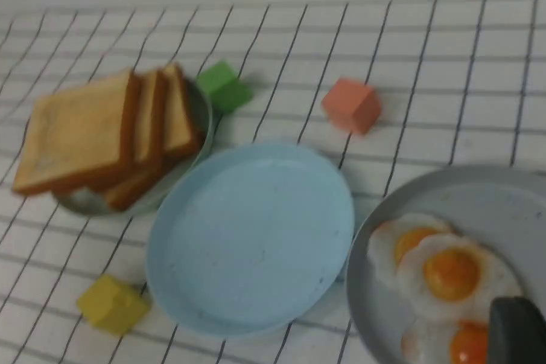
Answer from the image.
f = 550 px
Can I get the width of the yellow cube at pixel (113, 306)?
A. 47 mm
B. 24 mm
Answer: A
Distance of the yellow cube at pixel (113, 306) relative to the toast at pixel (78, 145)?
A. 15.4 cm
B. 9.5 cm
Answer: A
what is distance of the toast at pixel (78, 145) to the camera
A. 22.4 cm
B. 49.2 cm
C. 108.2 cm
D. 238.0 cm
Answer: B
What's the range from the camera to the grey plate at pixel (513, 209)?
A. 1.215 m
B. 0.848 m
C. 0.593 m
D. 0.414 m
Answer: D
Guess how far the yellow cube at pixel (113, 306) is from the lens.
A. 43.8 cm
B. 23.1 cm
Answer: A
